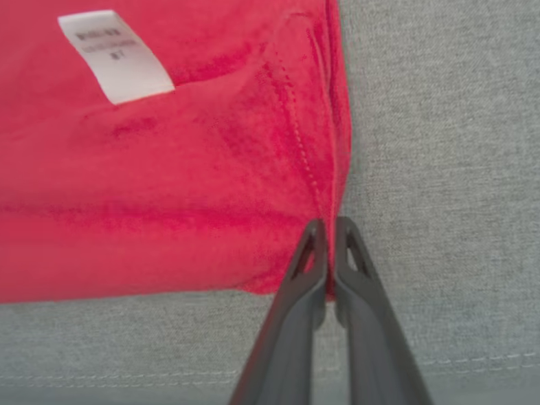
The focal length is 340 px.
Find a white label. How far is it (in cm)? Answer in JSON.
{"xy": [132, 76], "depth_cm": 12.6}
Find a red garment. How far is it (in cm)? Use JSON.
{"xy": [62, 196], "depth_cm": 14.4}
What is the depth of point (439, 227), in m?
0.124
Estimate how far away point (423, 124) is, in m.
0.127
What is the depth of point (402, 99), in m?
0.128
